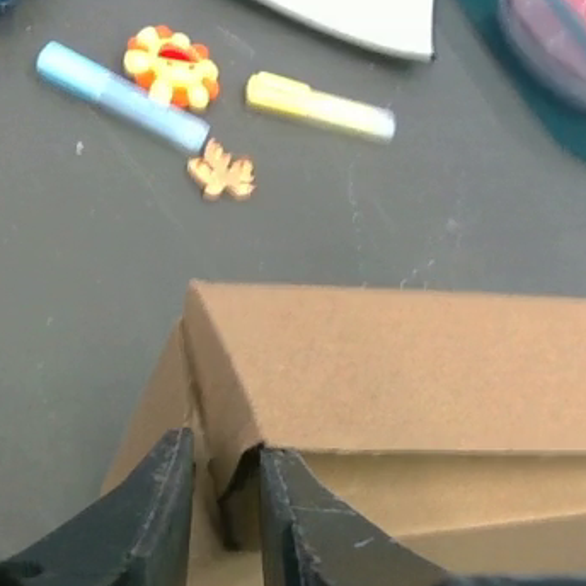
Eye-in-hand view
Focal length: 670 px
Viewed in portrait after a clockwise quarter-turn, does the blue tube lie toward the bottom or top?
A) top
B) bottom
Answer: A
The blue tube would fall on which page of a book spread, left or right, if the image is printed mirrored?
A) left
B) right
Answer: B
